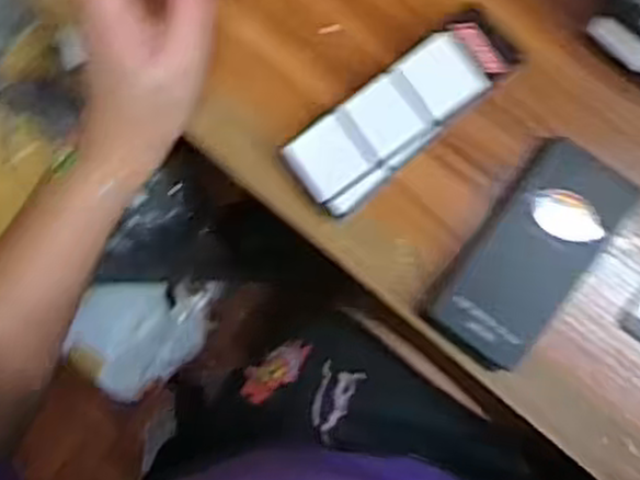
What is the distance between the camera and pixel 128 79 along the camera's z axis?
390 mm

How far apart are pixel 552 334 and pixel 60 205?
0.26 metres

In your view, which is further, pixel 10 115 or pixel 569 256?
pixel 10 115

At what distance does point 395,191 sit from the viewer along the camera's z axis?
18.28 inches

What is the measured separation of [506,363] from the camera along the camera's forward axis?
1.369ft

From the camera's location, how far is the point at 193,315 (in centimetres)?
136.4

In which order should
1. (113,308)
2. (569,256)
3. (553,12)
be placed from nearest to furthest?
(569,256), (553,12), (113,308)

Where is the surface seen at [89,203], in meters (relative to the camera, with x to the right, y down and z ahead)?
(-0.113, -0.018, 0.417)

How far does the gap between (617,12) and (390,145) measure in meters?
0.13

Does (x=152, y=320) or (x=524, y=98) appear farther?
(x=152, y=320)

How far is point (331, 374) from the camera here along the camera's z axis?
1.745 feet

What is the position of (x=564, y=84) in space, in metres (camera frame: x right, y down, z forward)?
(0.127, -0.080, 0.443)

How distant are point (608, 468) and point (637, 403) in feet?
0.12

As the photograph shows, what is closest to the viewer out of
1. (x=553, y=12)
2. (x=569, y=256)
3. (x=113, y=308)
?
(x=569, y=256)

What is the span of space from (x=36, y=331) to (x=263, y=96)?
0.566 feet

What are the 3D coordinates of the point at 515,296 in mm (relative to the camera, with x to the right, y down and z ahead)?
(94, 27, 412)

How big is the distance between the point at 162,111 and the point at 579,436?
0.877 ft

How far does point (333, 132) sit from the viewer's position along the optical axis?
0.42 metres

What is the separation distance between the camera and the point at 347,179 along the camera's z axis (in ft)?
1.39

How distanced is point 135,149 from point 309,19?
126 mm

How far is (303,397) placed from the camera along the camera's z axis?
53.6cm

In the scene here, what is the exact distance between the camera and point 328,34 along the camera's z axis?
467mm

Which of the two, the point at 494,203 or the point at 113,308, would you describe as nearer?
the point at 494,203
